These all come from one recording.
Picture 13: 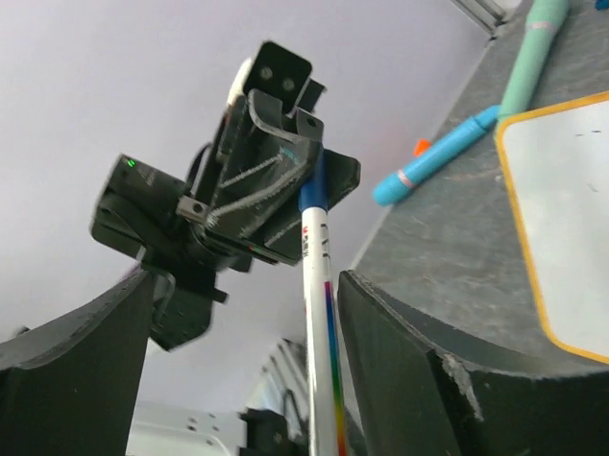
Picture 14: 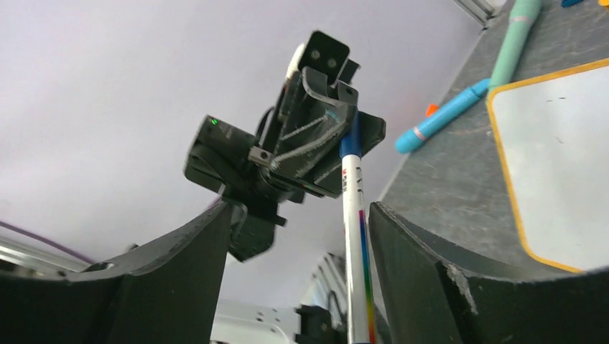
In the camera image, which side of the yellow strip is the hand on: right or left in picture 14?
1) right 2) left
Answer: 2)
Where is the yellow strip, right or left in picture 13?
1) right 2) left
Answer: 1)
